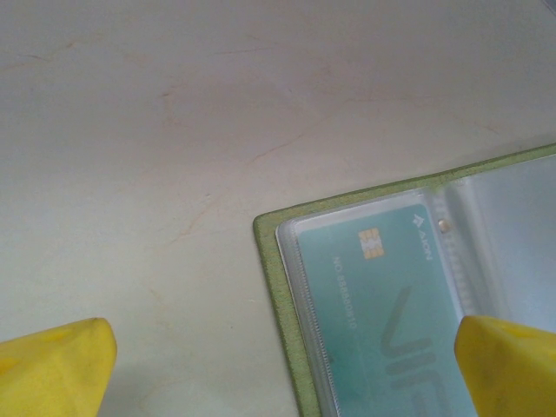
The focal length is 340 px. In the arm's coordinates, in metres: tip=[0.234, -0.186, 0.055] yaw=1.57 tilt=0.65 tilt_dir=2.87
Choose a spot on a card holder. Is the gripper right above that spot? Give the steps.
Card holder: pixel (286, 322)
Spot straight below the gripper: (263, 315)
Gap right in the image ~ 0.008 m
Gap up in the image ~ -0.003 m
Image right, in the arm's axes = (cos(yaw), sin(yaw)) = (cos(1.57), sin(1.57)) = (0.001, 1.000)
Image up, in the arm's axes = (-sin(yaw), cos(yaw)) = (-1.000, 0.001)
Move = gap right * image right + gap up * image up = 0.008 * (0.001, 1.000) + (-0.003) * (-1.000, 0.001) = (0.003, 0.008) m
New position = tip + move = (0.234, -0.186) + (0.003, 0.008) = (0.237, -0.178) m
Distance to move = sqrt(0.003**2 + 0.008**2) = 0.009 m
Lined up (within 0.02 m)? 0.009 < 0.02, so yes
